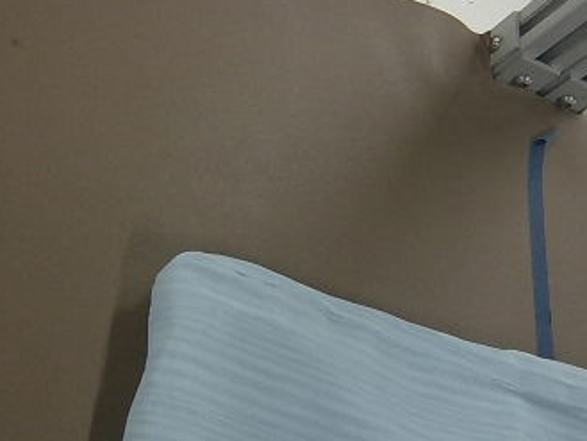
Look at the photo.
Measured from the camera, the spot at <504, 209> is 0.44 m away.
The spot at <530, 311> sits 0.42 m from the camera.
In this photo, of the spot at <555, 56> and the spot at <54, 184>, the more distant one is the spot at <555, 56>.
